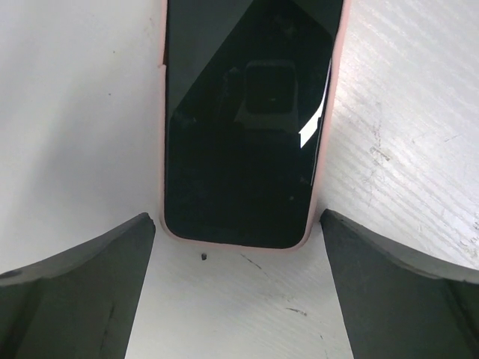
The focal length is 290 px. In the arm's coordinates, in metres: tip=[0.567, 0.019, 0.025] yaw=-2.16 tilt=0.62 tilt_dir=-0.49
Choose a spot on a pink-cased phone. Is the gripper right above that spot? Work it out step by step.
Pink-cased phone: at (245, 114)
Where the gripper would land: (237, 217)
Error right in the picture ≈ 0.004 m
Error up in the picture ≈ 0.052 m
Picture right, in the arm's axes = (cos(yaw), sin(yaw)) = (cos(-2.16), sin(-2.16)) = (-0.556, -0.831)
Picture up, in the arm's axes = (-sin(yaw), cos(yaw)) = (0.831, -0.556)
Move = error right × picture right + error up × picture up = 0.004 × (-0.556, -0.831) + 0.052 × (0.831, -0.556) = (0.041, -0.032) m
Target = tip + move = (0.567, 0.019) + (0.041, -0.032) = (0.608, -0.013) m
Distance to move = √(0.041² + (-0.032)²) = 0.052 m
Lined up (within 0.02 m)? 0.052 ≥ 0.02, so no
